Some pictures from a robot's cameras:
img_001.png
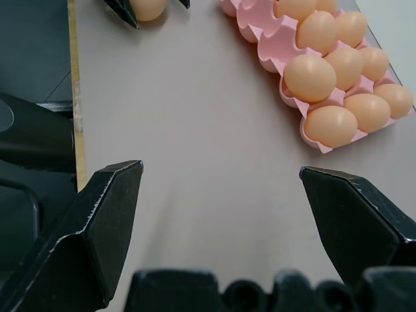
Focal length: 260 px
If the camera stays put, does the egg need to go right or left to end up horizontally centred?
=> Left
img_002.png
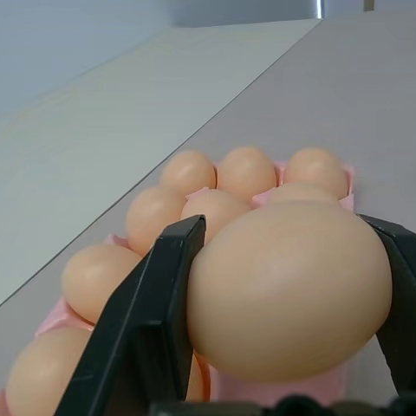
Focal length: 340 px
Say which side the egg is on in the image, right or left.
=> Right
